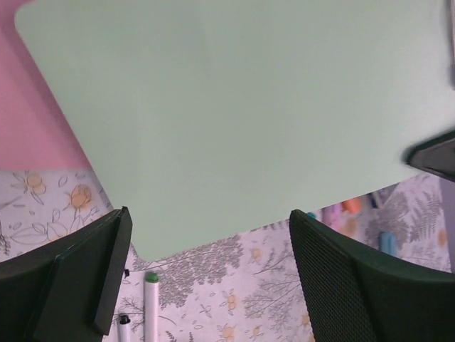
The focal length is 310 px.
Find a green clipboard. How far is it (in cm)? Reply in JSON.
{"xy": [251, 114], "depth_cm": 22.8}
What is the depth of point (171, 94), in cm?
21.8
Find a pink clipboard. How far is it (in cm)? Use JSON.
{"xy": [23, 107], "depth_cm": 24.4}
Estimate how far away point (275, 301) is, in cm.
38.6
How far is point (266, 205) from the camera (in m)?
0.26
